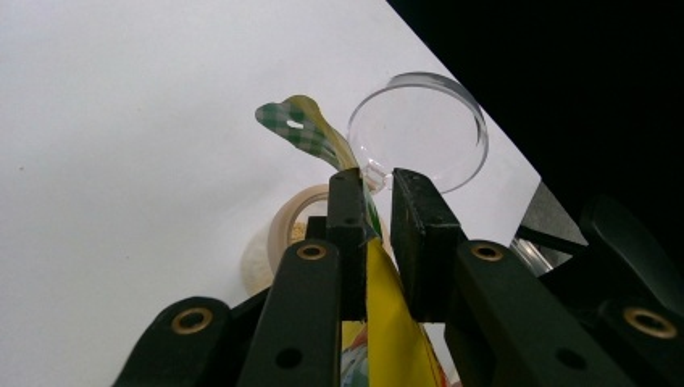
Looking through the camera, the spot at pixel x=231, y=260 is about 274 millimeters away.
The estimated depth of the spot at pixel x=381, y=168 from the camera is 225 millimeters.
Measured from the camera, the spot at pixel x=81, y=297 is 224 millimeters away.
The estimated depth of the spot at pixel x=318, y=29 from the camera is 402 millimeters.
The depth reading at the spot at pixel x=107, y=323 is 226 millimeters.
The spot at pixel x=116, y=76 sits 282 millimeters from the camera.
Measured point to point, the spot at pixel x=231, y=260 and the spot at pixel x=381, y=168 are 140 millimeters apart.
